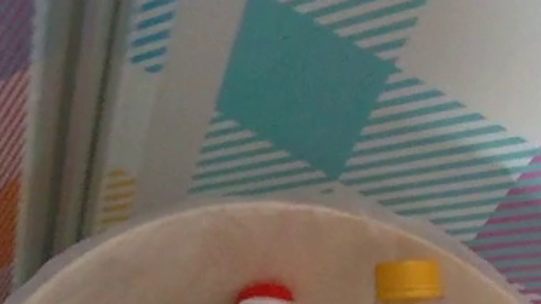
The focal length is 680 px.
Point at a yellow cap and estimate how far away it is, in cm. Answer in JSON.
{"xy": [411, 280], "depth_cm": 29.9}
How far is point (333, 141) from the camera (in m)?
0.396
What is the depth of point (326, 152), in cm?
40.2
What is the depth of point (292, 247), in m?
0.324
